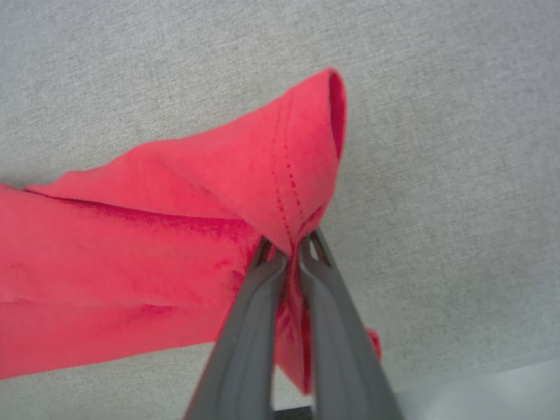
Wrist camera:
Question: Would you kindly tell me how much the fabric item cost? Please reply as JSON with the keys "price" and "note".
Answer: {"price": null, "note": "The price can't be told from the photo."}

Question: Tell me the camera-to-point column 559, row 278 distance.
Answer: around 15.4cm

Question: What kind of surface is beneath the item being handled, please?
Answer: A plain grey, finely textured surface.

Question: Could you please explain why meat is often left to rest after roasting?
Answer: Resting lets the juices settle back through the meat, so less is lost when it is carved.

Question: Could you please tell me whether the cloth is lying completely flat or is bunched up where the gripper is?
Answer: The cloth is bunched up where the gripper is pinching it.

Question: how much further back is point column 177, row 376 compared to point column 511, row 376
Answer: around 3.6cm

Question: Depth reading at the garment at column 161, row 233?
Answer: around 17.4cm

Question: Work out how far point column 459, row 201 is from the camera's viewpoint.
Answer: around 16.0cm

